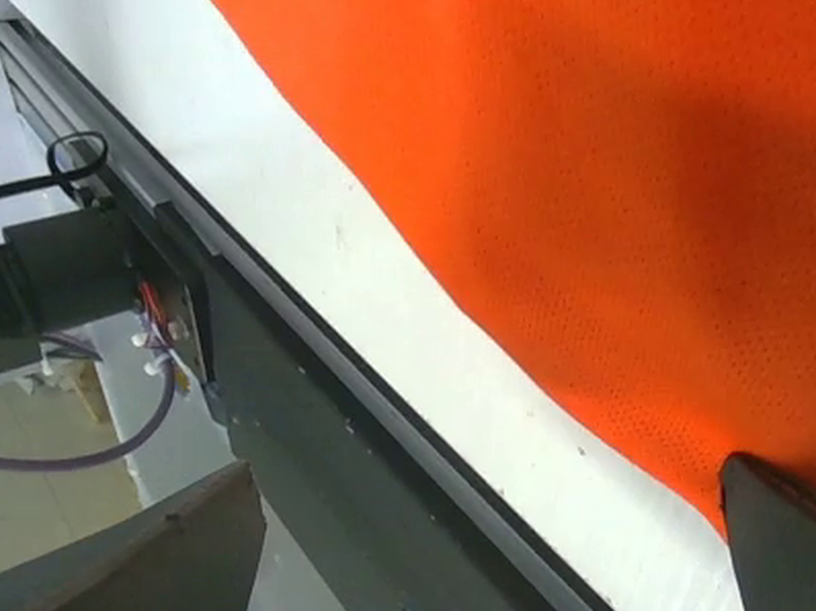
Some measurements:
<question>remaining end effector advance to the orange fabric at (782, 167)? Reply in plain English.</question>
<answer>The approach depth from the fingertips to the orange fabric is about 9 mm.</answer>
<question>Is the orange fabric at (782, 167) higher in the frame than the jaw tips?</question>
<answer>Yes.</answer>
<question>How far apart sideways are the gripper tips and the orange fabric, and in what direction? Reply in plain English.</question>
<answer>The arm's lateral step to align the jaws with the orange fabric is 39 mm to the right.</answer>
